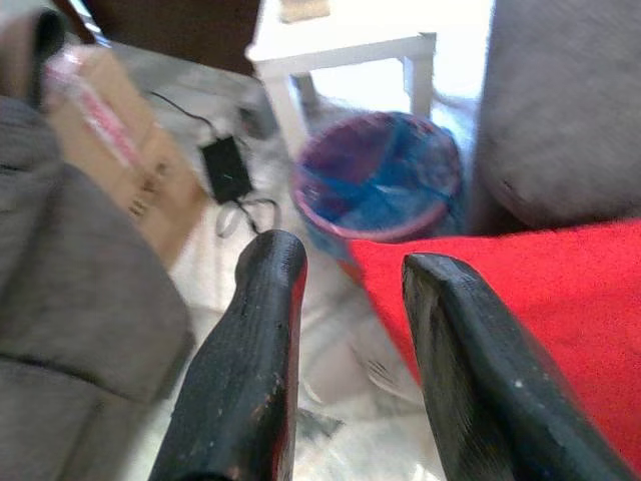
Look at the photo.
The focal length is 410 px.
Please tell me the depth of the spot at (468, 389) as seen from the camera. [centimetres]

around 6.2 centimetres

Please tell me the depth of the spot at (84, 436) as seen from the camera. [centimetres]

around 57.1 centimetres

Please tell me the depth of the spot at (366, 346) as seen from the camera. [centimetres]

around 65.2 centimetres

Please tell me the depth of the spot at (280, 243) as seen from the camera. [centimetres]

around 9.3 centimetres

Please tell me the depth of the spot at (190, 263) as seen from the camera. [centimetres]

around 93.0 centimetres

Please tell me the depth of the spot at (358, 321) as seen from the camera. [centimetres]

around 79.2 centimetres

